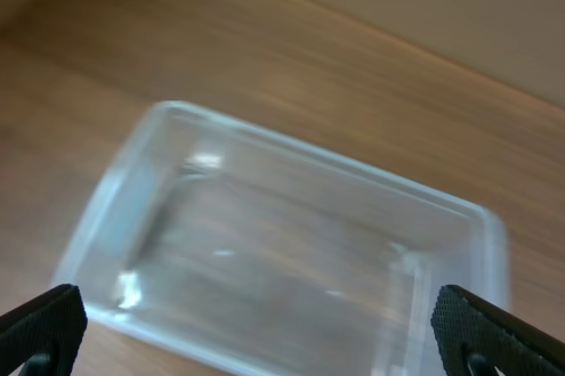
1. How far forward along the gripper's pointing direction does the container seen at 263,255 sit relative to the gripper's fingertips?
Approx. 23.1 cm
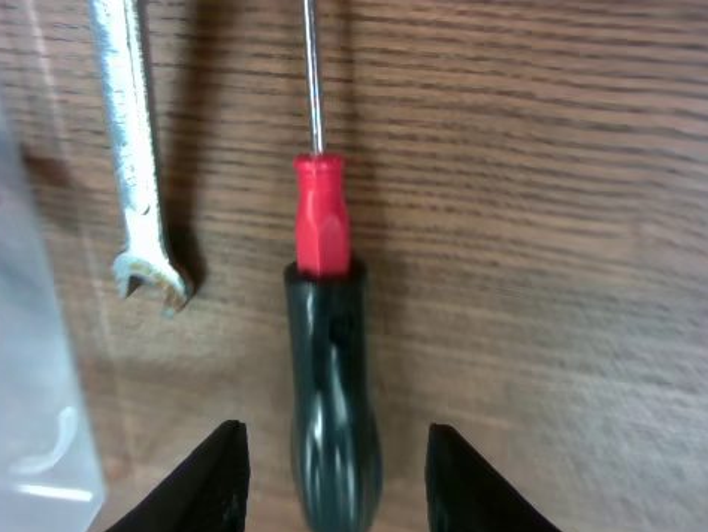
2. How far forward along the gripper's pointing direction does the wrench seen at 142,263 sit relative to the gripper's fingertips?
Approx. 3.1 cm
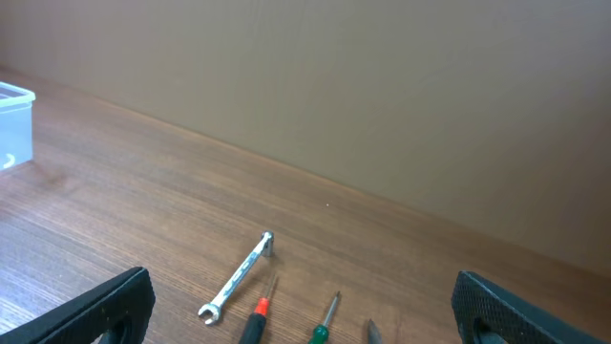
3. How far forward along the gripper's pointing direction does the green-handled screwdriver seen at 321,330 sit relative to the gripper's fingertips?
Approx. 13.5 cm
